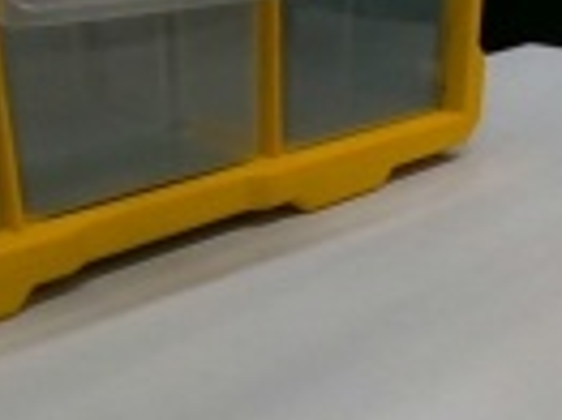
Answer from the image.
depth of the spot at 109,302
=> 333 mm
depth of the spot at 289,302
=> 332 mm
depth of the spot at 169,45
=> 355 mm
depth of the spot at 546,177
=> 459 mm
depth of the spot at 83,135
=> 341 mm
depth of the spot at 281,96
=> 400 mm
In three-dimensional space, how far apart are the spot at 281,96 and the spot at 289,302?
=> 105 mm
